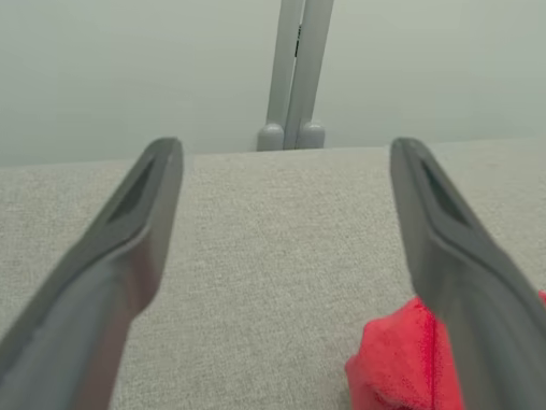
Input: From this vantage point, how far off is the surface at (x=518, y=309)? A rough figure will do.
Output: Approximately 0.07 metres
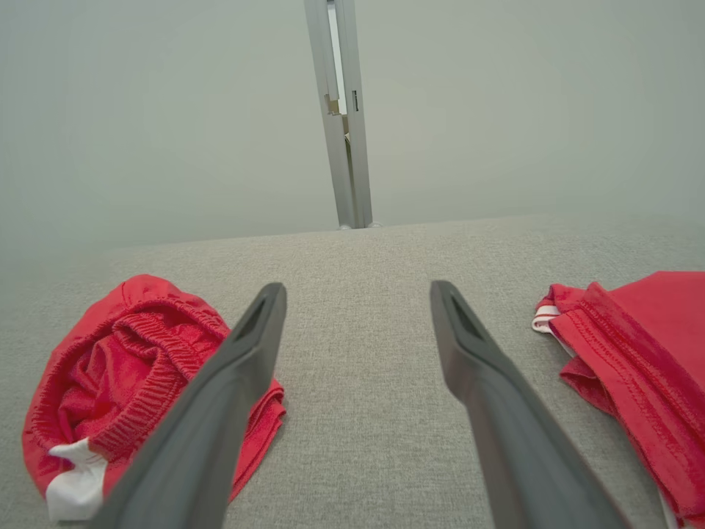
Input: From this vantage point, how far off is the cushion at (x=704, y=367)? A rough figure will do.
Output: Approximately 0.18 metres
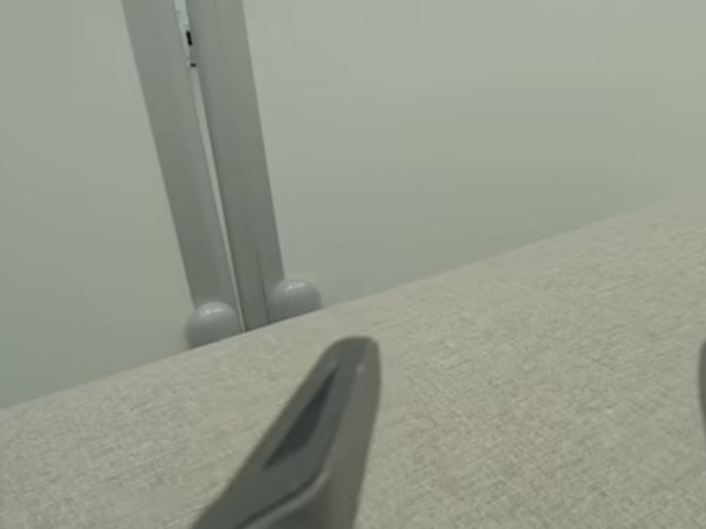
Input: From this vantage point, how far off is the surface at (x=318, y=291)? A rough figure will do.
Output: Approximately 0.69 metres
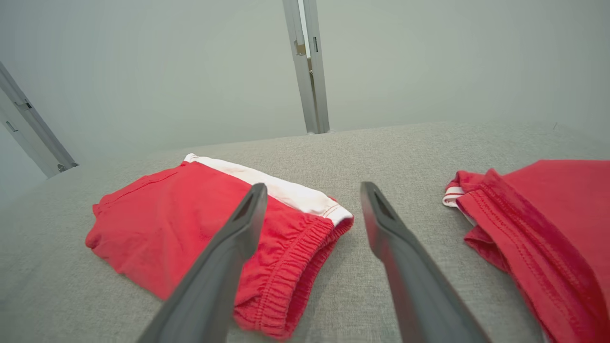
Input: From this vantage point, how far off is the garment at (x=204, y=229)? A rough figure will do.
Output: Approximately 0.21 metres
